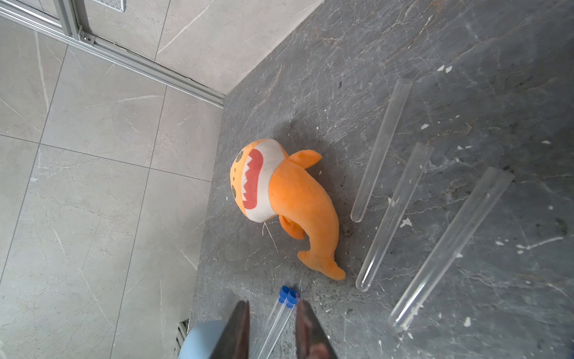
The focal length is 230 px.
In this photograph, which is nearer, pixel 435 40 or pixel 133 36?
pixel 435 40

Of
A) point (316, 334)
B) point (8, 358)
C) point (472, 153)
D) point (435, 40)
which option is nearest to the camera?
point (316, 334)

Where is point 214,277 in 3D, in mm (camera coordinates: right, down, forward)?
(-186, 234, 561)

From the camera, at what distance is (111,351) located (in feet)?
1.894

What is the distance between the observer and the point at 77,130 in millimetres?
569

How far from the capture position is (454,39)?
220mm

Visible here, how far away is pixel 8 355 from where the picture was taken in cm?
46.9

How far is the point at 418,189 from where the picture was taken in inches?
8.69

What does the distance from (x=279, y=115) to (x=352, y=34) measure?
18.1cm

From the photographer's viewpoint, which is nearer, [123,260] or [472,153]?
[472,153]

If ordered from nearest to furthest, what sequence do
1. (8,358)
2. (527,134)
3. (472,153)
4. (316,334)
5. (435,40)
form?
1. (316,334)
2. (527,134)
3. (472,153)
4. (435,40)
5. (8,358)

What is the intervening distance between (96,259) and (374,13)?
0.792 meters

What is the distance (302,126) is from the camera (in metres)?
0.385

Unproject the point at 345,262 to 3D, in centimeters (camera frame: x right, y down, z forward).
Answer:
(6.8, 9.2, 27.0)

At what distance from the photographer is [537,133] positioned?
6.58 inches

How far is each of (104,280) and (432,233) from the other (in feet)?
2.484

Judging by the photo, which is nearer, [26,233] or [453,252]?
[453,252]

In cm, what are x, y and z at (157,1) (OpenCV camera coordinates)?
(-28.3, -36.1, 47.8)

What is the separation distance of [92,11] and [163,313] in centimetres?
77.2

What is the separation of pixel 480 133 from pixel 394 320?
17.0 centimetres

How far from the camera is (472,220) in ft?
0.608

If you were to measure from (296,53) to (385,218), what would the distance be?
13.60 inches

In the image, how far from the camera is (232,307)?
1.507ft
